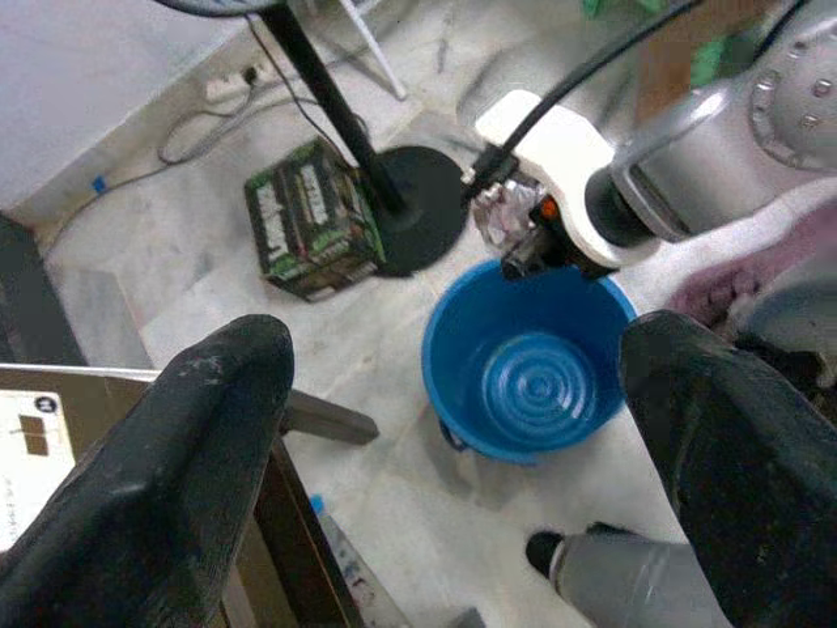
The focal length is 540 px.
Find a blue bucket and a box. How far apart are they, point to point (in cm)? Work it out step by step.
Blue bucket: pixel (518, 353), depth ~ 87.5 cm
Box: pixel (318, 241), depth ~ 89.3 cm
Difference across the image ~ 38.0 cm
Depth difference = 89.3 - 87.5 = 1.8 cm
Distance = sqrt(difference across the image**2 + depth difference**2) = sqrt(38.0**2 + 1.8**2) = 38.0 cm
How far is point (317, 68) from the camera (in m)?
0.733
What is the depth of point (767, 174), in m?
0.208
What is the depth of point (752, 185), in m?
0.212
